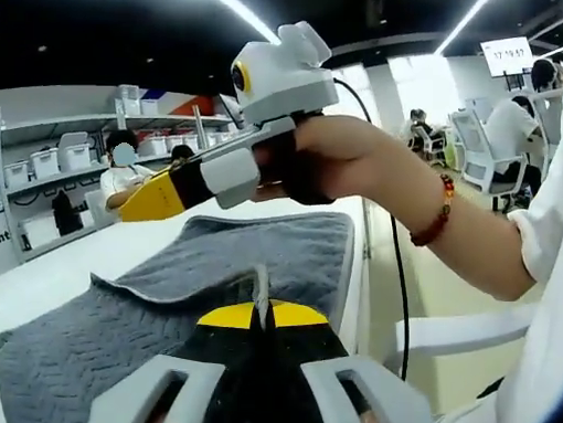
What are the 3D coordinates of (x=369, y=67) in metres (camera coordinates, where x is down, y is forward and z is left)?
(-3.530, 4.769, -2.306)

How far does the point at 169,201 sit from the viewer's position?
138mm

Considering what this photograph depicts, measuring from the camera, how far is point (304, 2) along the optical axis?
227.2 cm

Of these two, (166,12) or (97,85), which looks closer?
(166,12)

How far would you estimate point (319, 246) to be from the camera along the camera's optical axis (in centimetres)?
29.1

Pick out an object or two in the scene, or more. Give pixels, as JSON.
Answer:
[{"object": "white counter", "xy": [34, 276]}, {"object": "grey quilted towel", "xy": [178, 297]}]

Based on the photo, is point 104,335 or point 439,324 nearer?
point 104,335

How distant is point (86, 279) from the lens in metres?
0.310

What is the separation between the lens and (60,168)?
1.469 m

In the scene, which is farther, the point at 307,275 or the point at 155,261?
the point at 155,261

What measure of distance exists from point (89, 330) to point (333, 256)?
287 mm

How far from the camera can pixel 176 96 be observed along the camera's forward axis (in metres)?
3.761

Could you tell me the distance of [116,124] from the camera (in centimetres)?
222.9

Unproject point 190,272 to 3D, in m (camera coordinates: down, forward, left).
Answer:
(0.083, 0.290, 0.121)

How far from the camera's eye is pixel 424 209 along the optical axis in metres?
0.164

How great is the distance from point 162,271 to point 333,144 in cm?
29.3

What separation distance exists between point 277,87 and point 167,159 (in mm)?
3285

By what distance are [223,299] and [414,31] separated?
5561 millimetres
